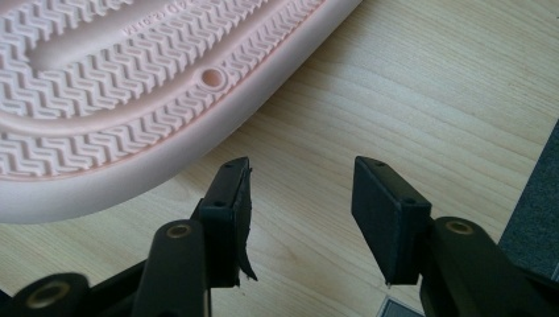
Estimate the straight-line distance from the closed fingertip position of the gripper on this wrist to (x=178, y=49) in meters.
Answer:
0.069

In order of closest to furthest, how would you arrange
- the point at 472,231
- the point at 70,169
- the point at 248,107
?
1. the point at 472,231
2. the point at 70,169
3. the point at 248,107

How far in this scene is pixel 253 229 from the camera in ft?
0.606

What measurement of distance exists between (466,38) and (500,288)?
0.606 ft

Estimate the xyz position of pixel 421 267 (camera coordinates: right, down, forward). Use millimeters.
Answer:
(38, 29, 76)

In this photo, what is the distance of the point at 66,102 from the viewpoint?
98 millimetres

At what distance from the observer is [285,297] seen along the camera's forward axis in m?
0.178

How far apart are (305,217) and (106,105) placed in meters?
0.126

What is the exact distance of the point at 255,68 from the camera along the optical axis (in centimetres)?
12.0

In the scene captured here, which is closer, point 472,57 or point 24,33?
point 24,33

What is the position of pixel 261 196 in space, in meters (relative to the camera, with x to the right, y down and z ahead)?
(-0.011, 0.025, 0.186)

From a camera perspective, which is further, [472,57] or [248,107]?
[472,57]

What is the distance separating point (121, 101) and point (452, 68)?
190 millimetres

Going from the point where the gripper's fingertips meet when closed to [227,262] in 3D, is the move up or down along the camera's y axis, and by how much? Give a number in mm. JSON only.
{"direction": "down", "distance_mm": 21}

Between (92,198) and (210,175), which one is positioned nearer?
(92,198)

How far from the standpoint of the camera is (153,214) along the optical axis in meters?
0.192

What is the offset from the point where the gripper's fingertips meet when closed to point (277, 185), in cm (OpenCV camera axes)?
(-1.0, 1.1, 7.4)

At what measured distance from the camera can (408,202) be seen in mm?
74

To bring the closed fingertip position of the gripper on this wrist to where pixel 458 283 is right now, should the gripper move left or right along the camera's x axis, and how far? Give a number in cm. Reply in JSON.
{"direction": "right", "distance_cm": 2.6}

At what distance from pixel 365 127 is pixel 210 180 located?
107 millimetres

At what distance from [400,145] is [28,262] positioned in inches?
10.35

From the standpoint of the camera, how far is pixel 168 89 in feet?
0.357

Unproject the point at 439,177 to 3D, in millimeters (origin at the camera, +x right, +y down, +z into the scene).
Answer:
(100, 12, 177)

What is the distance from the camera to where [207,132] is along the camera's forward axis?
110 millimetres

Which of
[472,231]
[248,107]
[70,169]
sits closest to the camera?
[472,231]

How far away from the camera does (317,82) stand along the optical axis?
0.626 ft

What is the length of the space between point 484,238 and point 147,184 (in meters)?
0.104
